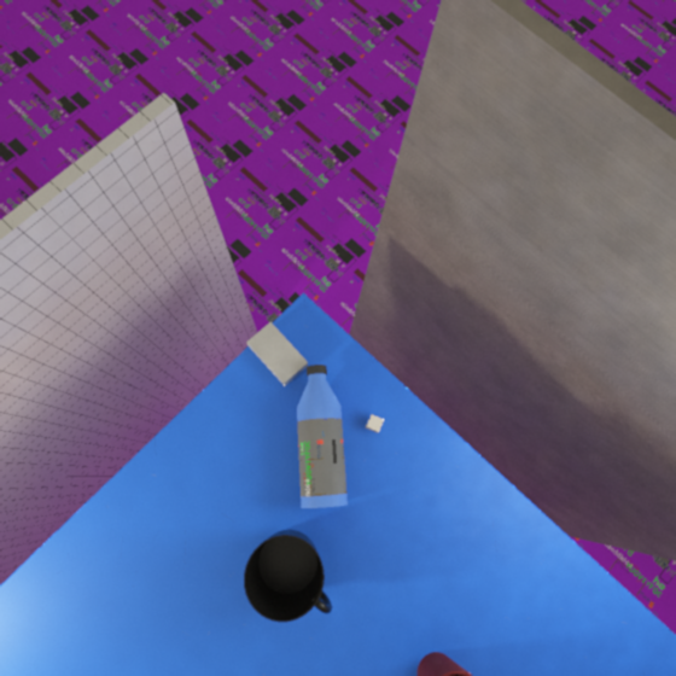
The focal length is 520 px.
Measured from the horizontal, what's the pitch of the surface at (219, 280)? 90 degrees.
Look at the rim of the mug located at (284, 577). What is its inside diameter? 9.3 cm.
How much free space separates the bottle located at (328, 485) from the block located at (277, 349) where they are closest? 0.6 cm.
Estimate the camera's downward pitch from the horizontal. 75 degrees.
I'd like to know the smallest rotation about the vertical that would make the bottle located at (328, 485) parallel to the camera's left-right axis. 86 degrees.
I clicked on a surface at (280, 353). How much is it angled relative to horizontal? 0 degrees.
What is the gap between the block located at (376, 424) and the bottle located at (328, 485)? 3.8 cm.
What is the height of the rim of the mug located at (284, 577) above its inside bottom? 12.1 cm.
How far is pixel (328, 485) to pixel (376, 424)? 12.1 cm.
